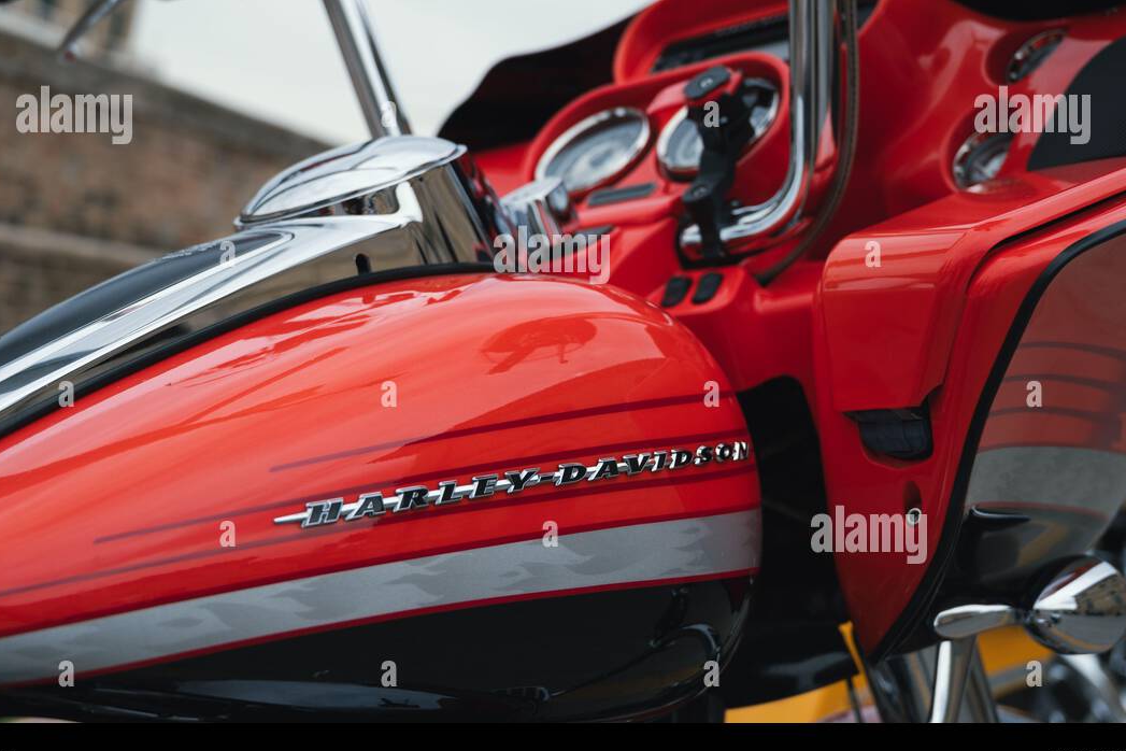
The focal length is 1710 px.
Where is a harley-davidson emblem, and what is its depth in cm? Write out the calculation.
Location: (514, 483)
Edge pixels: (275, 521), (749, 445)
Span in the image = sqrt((749 - 275)^2 + (521 - 445)^2) = 480 px
Actual span ≈ 26.4 cm
Depth = focal length * actual span / span in the image = 1710 * 26.4 / 480 = 94.0 cm
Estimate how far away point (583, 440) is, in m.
0.968
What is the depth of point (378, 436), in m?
0.921
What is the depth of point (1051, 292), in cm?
101.7
